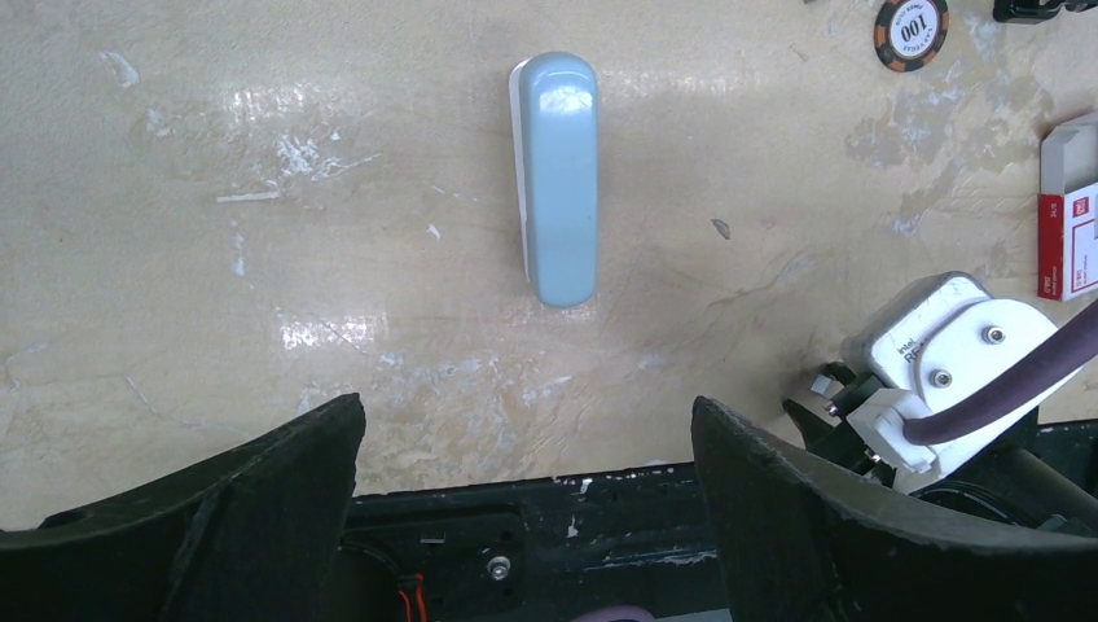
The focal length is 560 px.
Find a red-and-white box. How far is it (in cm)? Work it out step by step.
Pixel: (1068, 148)
Edges: (1068, 123), (1068, 298)
Apparent size = 298 − 123 = 175 px
Physical size ≈ 10.2 cm
Distance = focal length × physical size ÷ apparent size = 560 × 10.2 ÷ 175 = 32.6 cm
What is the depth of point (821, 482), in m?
0.088
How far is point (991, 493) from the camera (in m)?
0.201
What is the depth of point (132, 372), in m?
0.258
